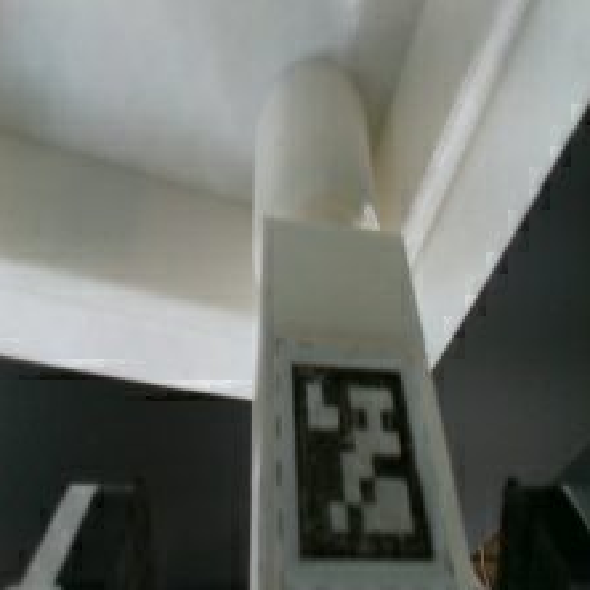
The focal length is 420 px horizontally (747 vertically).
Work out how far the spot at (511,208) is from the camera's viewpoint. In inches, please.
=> about 4.1 in
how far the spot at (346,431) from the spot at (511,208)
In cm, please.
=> about 6.1 cm
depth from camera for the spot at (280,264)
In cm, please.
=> about 8.3 cm
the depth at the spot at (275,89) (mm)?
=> about 114 mm
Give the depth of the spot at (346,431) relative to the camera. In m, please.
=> about 0.069 m
